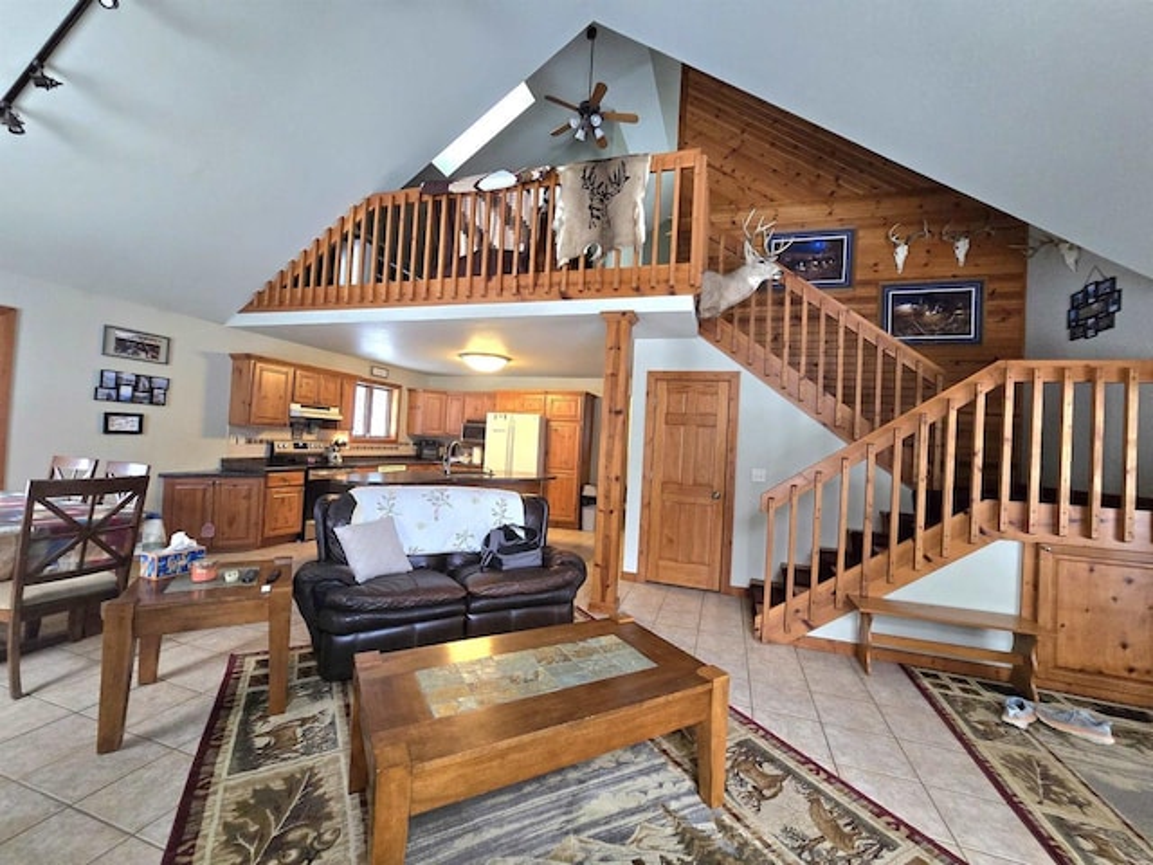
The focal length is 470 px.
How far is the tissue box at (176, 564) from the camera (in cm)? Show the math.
Edge pixels: (139, 562), (205, 557)
Actual span ≈ 31.2 cm
Span in pixels = √((205 - 139)² + (562 - 557)²) = 66 px
Depth = focal length · actual span / span in pixels = 470 · 31.2 / 66 = 222.2 cm
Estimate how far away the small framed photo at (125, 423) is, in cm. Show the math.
Edge pixels: (102, 423), (144, 424)
Actual span ≈ 37.5 cm
Span in pixels = √((144 - 102)² + (424 - 423)²) = 42 px
Depth = focal length · actual span / span in pixels = 470 · 37.5 / 42 = 419.6 cm
